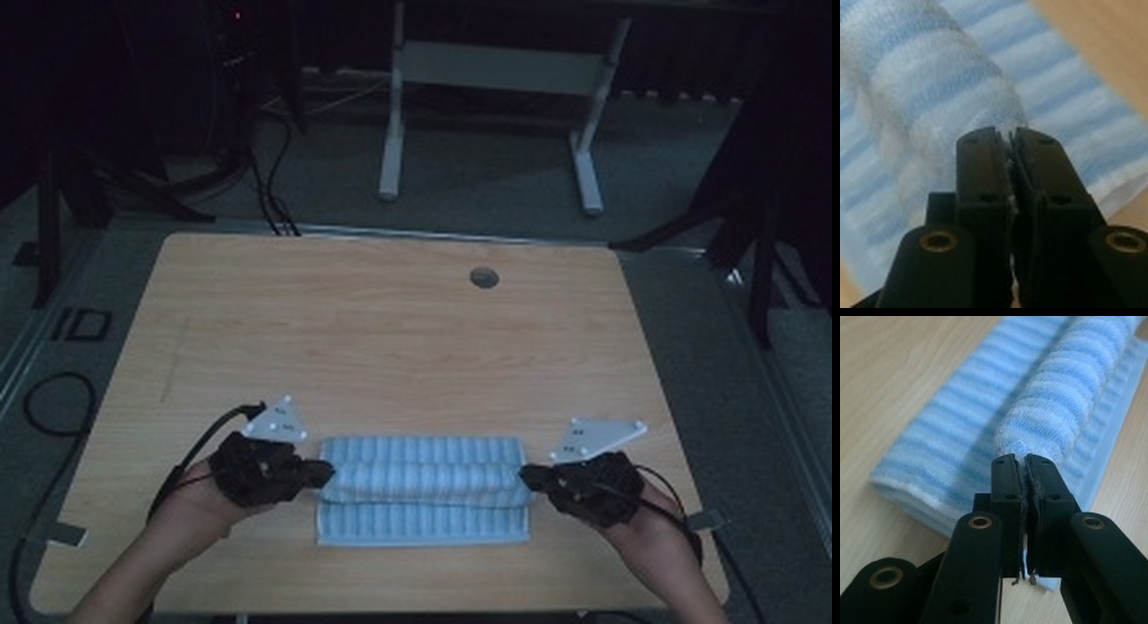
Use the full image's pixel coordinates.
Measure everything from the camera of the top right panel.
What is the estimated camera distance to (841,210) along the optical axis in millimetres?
189

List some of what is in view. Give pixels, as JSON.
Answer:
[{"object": "towel", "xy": [877, 42]}]

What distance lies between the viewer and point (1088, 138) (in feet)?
0.679

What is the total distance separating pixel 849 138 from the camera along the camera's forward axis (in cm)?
19.8

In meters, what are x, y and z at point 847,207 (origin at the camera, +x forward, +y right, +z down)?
(0.189, -0.061, 0.022)

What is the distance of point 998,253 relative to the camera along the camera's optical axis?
0.080 metres

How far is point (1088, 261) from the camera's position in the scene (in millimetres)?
74

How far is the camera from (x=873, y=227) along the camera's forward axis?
0.187 metres

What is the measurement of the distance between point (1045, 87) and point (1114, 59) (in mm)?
40

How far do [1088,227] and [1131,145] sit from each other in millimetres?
135

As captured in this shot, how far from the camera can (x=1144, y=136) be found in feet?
0.685

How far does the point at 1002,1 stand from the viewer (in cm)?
23.6

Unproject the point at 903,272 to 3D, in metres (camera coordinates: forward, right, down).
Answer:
(0.065, -0.013, 0.017)

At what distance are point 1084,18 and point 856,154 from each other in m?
0.132

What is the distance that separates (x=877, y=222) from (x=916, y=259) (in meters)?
0.125
